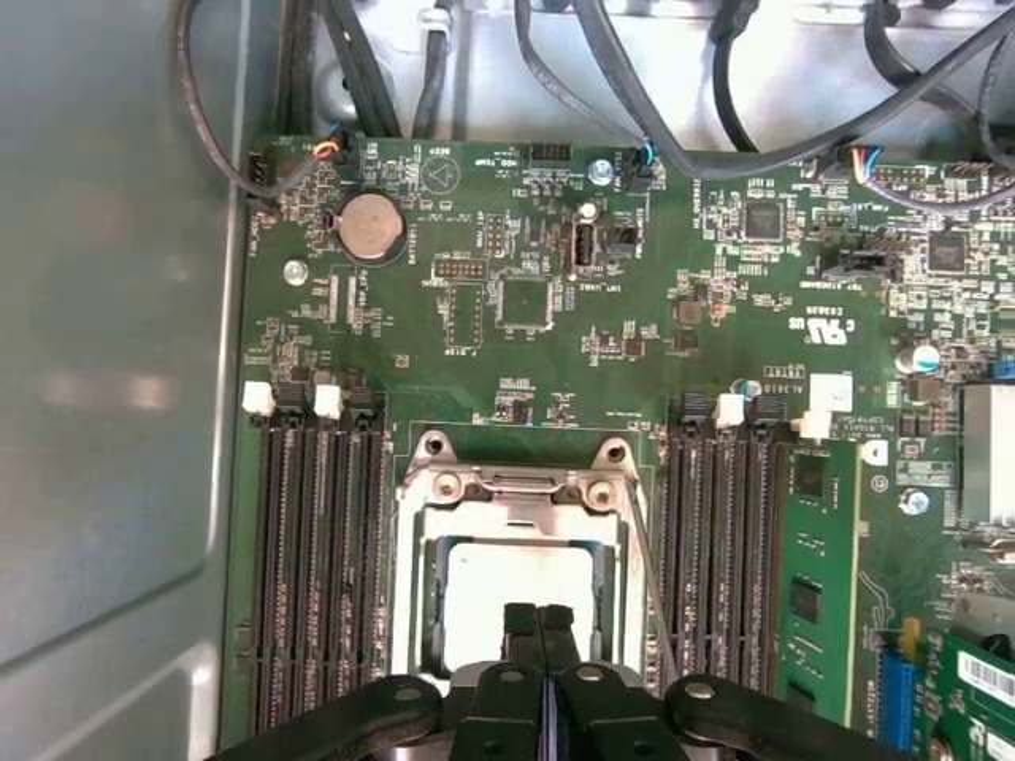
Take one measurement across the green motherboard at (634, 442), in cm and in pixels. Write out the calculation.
Physical span ≈ 22.4 cm
Edge pixels: (238, 442), (960, 442)
Span in pixels = 960 - 238 = 722 px
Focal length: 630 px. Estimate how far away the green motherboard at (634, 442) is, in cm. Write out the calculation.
Distance = focal length · physical span / span in pixels = 630 · 22.4 / 722 = 19.5 cm
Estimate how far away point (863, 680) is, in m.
0.191
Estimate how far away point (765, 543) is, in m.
0.189
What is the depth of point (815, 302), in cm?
19.5
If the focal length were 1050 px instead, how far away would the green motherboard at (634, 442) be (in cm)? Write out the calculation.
Distance = focal length · physical span / span in pixels = 1050 · 22.4 / 722 = 32.6 cm
